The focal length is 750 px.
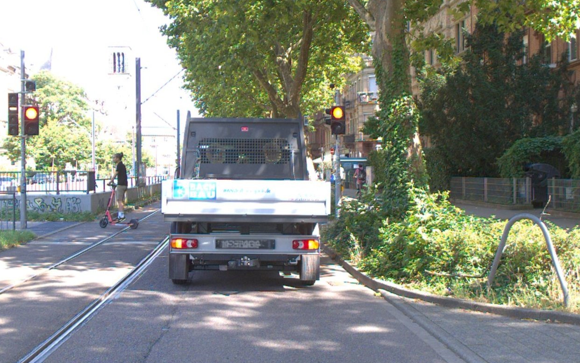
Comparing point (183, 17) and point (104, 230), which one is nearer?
point (104, 230)

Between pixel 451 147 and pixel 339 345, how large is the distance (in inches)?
956

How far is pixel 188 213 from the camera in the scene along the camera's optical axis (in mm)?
9135

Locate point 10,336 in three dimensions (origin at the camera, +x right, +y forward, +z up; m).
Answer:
(-2.60, 6.86, -1.37)

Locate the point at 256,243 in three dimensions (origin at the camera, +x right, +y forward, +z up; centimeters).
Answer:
(-42, 961, -75)

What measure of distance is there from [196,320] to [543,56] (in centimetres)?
2686

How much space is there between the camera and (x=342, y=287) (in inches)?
402

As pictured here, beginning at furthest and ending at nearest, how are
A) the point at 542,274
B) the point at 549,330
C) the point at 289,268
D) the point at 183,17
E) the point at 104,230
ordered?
the point at 183,17 → the point at 104,230 → the point at 289,268 → the point at 542,274 → the point at 549,330

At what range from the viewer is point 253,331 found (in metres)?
7.40

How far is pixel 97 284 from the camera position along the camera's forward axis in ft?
33.3

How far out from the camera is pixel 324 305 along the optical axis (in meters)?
8.84

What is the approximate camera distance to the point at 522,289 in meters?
8.42

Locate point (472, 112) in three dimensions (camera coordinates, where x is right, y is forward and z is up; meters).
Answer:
(6.93, 29.10, 2.49)

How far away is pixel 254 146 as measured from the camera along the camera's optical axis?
457 inches

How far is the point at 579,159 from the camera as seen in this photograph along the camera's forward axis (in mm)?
21139

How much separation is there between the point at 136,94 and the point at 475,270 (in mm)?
31165

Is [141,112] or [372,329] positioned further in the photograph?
[141,112]

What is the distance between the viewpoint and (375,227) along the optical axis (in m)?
13.4

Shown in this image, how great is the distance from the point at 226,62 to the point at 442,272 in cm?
1874

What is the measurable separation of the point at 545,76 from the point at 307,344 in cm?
2539

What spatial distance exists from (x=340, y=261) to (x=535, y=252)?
15.6ft

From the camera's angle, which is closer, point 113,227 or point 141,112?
point 113,227

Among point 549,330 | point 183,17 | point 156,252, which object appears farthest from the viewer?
point 183,17
